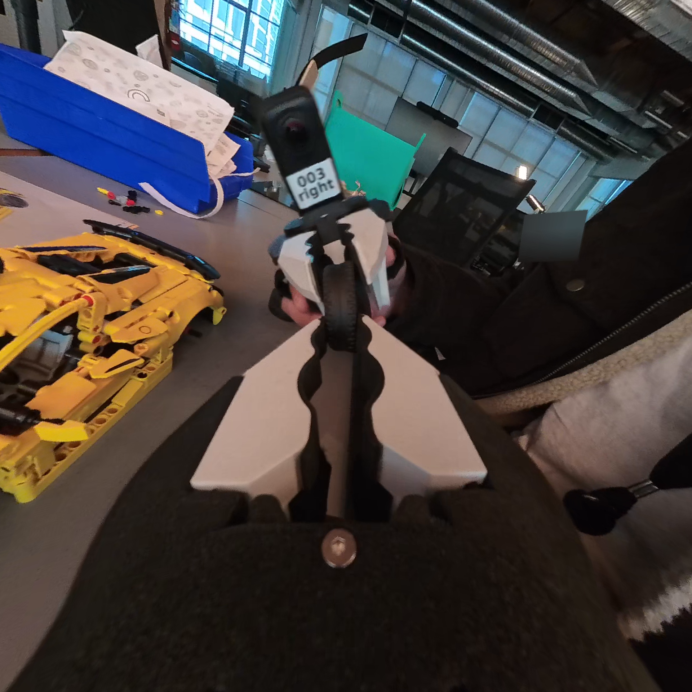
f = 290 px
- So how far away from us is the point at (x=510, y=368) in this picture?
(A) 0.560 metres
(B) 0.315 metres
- (B) 0.315 metres
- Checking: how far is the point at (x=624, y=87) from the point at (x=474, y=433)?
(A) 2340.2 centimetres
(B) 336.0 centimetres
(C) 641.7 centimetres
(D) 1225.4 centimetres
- (C) 641.7 centimetres
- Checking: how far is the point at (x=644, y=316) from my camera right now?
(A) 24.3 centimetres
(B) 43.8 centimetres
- (A) 24.3 centimetres
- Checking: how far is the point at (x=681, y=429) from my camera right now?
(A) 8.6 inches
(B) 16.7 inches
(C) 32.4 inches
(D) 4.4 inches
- (A) 8.6 inches
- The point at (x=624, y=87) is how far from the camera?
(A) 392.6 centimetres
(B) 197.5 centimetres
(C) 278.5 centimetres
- (A) 392.6 centimetres
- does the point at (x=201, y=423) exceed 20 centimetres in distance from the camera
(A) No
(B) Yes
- (A) No
